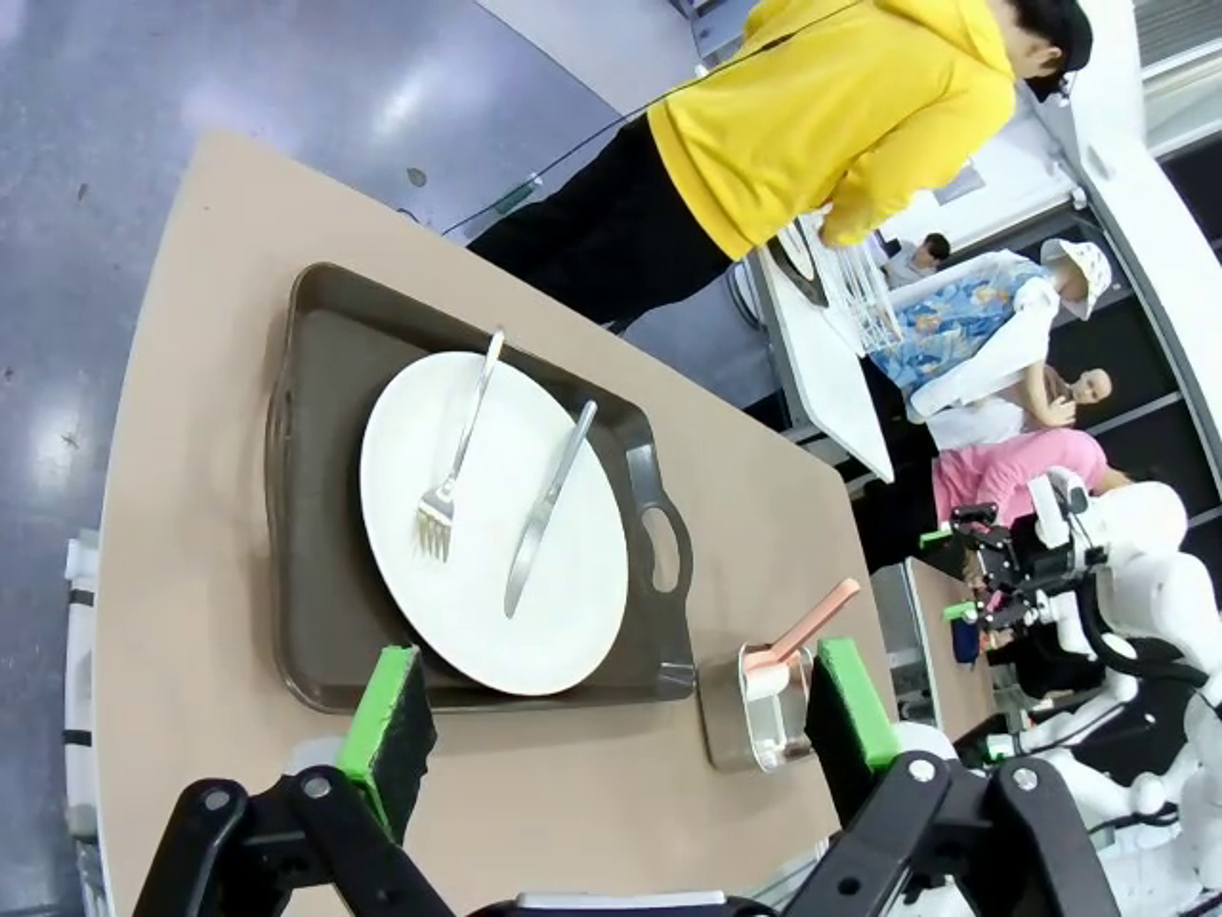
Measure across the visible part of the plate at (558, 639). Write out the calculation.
Real size ≈ 25.3 cm
Opposite edges: (418, 361), (568, 687)
Apparent size = √((568 − 418)² + (687 − 361)²) = 359 px
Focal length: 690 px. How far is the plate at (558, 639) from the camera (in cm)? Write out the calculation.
Distance = focal length × real size / apparent size = 690 × 25.3 / 359 = 48.6 cm
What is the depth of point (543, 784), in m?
0.45
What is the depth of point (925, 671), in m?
1.94
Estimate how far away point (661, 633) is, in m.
0.62
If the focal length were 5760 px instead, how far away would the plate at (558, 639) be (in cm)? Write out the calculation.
Distance = focal length × real size / apparent size = 5760 × 25.3 / 359 = 405.9 cm
